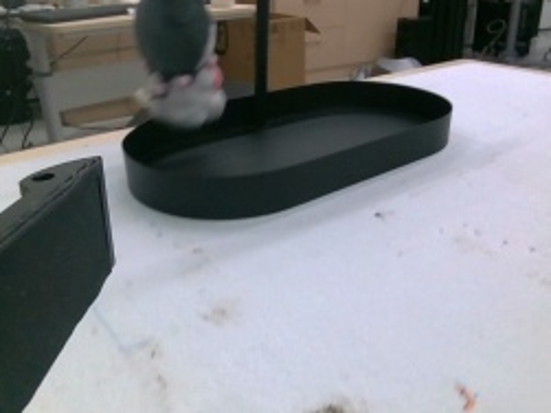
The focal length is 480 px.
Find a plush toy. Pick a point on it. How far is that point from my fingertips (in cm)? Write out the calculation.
Where the fingertips would meet: pixel (330, 183), depth ≈ 11.4 cm
Plush toy: pixel (181, 95), depth ≈ 36.3 cm
Forward = object depth − fingertip depth = 36.3 − 11.4 = 24.9 cm
Right of the fingertips ≈ -9.3 cm
Down from the fingertips ≈ -5.0 cm
Total distance = √(forward² + right² + down²) = √(24.9² + (-9.3)² + (-5.0)²) = 27.0 cm
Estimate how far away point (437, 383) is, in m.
0.180
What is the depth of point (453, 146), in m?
0.415
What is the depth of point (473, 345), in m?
0.198
